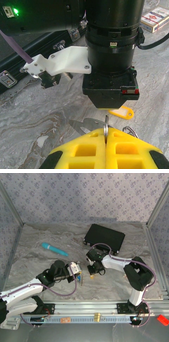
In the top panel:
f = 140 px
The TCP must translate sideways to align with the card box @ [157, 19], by 14 cm right.
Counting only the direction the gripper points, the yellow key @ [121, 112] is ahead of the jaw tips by 13 cm.
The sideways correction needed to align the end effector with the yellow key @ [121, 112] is 3 cm right.
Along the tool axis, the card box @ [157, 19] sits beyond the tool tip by 33 cm.
